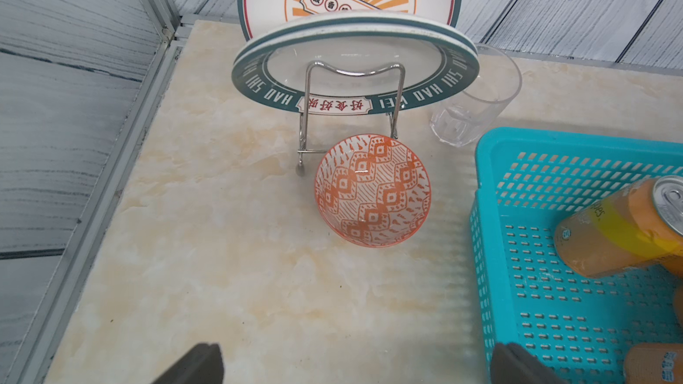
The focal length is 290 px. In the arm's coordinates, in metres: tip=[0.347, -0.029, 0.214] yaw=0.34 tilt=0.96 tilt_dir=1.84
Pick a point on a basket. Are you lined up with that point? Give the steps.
Basket: at (578, 319)
Where the gripper would land, going straight down: (329, 350)
Offset right in the image ≈ 0.258 m
Offset up in the image ≈ 0.025 m
Image right, in the arm's axes = (cos(yaw), sin(yaw)) = (cos(0.34), sin(0.34)) = (0.943, 0.333)
Image up, in the arm's axes = (-sin(yaw), cos(yaw)) = (-0.333, 0.943)
Move = offset right × image right + offset up × image up = 0.258 × (0.943, 0.333) + 0.025 × (-0.333, 0.943) = (0.235, 0.109) m
Target = tip + move = (0.347, -0.029) + (0.235, 0.109) = (0.582, 0.080) m
Length of the move = √(0.235² + 0.109²) = 0.259 m
Lined up (within 0.02 m)? 0.259 ≥ 0.02, so no
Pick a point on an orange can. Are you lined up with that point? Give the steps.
Orange can: at (659, 219)
Where the gripper would land, going straight down: (329, 350)
Offset right in the image ≈ 0.252 m
Offset up in the image ≈ 0.084 m
Image right, in the arm's axes = (cos(yaw), sin(yaw)) = (cos(0.34), sin(0.34)) = (0.943, 0.333)
Image up, in the arm's axes = (-sin(yaw), cos(yaw)) = (-0.333, 0.943)
Move = offset right × image right + offset up × image up = 0.252 × (0.943, 0.333) + 0.084 × (-0.333, 0.943) = (0.210, 0.163) m
Target = tip + move = (0.347, -0.029) + (0.210, 0.163) = (0.557, 0.134) m
Length of the move = √(0.210² + 0.163²) = 0.266 m
Lined up (within 0.02 m)? 0.266 ≥ 0.02, so no
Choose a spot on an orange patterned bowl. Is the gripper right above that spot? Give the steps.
Orange patterned bowl: at (371, 179)
Where the gripper would land, going straight down: (329, 350)
Offset right in the image ≈ 0.044 m
Offset up in the image ≈ 0.160 m
Image right, in the arm's axes = (cos(yaw), sin(yaw)) = (cos(0.34), sin(0.34)) = (0.943, 0.333)
Image up, in the arm's axes = (-sin(yaw), cos(yaw)) = (-0.333, 0.943)
Move = offset right × image right + offset up × image up = 0.044 × (0.943, 0.333) + 0.160 × (-0.333, 0.943) = (-0.012, 0.166) m
Target = tip + move = (0.347, -0.029) + (-0.012, 0.166) = (0.335, 0.137) m
Length of the move = √((-0.012)² + 0.166²) = 0.166 m
Lined up (within 0.02 m)? 0.166 ≥ 0.02, so no
